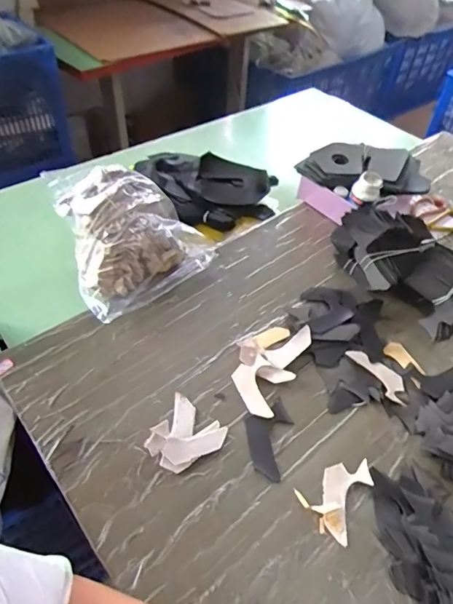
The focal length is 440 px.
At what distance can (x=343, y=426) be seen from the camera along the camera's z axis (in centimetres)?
61.2

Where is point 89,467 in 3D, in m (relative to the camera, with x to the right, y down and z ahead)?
(-0.168, 0.203, 0.542)

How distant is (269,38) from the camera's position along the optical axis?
2.260 meters

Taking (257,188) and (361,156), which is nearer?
(361,156)

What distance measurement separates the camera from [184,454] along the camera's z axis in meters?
0.557

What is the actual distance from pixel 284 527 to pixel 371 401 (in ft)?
0.731

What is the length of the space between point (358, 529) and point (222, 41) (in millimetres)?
2081

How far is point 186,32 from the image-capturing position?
6.107 ft

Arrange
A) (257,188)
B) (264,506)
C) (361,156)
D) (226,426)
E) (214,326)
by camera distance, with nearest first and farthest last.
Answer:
1. (264,506)
2. (226,426)
3. (214,326)
4. (361,156)
5. (257,188)

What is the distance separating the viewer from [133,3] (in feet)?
5.718

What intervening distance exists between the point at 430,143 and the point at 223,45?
51.19 inches

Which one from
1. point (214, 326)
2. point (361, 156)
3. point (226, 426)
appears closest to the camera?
point (226, 426)

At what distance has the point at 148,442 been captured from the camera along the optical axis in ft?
1.832

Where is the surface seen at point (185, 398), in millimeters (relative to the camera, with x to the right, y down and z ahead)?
(-57, 134, 613)

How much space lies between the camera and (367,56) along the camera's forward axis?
236.1 cm

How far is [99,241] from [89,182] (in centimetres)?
16.2

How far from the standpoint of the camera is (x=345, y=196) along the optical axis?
88.5 centimetres

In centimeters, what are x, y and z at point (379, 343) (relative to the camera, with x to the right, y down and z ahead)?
(24.9, 6.8, 72.3)

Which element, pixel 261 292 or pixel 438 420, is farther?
pixel 261 292

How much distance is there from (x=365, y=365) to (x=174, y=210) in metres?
0.483

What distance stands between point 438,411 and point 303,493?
9.20 inches

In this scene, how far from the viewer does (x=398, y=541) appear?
1.648ft

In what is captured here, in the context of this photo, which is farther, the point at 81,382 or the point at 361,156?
the point at 361,156
